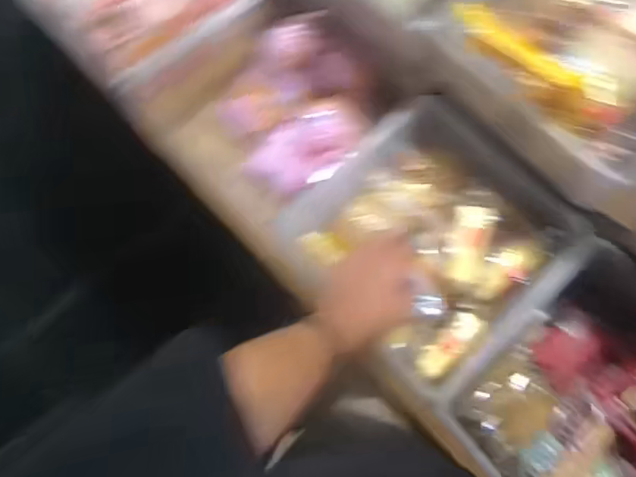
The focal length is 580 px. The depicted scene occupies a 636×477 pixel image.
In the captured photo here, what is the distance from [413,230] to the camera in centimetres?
79.1

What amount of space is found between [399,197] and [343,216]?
0.085 m

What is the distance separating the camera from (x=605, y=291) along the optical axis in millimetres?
760

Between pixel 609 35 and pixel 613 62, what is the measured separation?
31mm

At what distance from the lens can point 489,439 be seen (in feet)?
2.294

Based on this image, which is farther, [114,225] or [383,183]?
[114,225]

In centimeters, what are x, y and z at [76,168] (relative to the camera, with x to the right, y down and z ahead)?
(-77.5, -24.7, 204.7)

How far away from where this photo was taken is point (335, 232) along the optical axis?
83.1cm

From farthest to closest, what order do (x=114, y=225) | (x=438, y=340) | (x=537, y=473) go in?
1. (x=114, y=225)
2. (x=438, y=340)
3. (x=537, y=473)

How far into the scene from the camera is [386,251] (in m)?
0.710

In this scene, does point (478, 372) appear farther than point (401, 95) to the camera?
No

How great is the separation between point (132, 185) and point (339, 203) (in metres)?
1.464

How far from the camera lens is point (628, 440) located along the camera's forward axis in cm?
71.6

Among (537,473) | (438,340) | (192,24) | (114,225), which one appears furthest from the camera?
(114,225)

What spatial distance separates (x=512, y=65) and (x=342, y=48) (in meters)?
0.316

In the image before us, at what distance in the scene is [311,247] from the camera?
32.61 inches

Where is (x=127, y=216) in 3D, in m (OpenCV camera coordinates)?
(-0.623, -0.091, 2.094)

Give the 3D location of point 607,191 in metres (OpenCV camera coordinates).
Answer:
(0.395, -0.062, 0.732)

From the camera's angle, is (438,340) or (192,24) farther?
(192,24)

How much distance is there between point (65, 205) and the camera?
2025mm

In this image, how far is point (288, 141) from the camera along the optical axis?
882mm

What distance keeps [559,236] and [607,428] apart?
240 mm

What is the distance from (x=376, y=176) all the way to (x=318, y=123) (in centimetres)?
12.1
